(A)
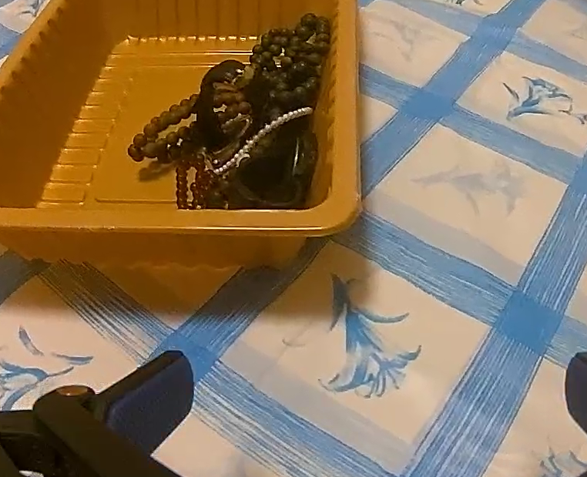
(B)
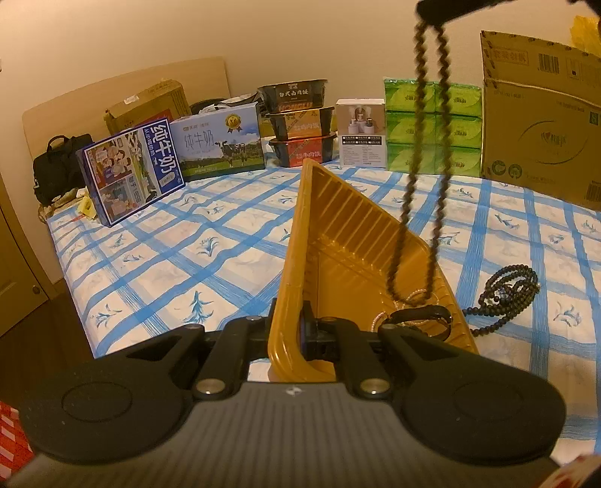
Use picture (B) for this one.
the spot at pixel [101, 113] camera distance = 110.5 centimeters
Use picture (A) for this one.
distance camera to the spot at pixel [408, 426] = 22.6 centimeters
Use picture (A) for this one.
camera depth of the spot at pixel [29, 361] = 25.4 centimeters
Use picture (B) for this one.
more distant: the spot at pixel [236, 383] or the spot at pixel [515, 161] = the spot at pixel [515, 161]
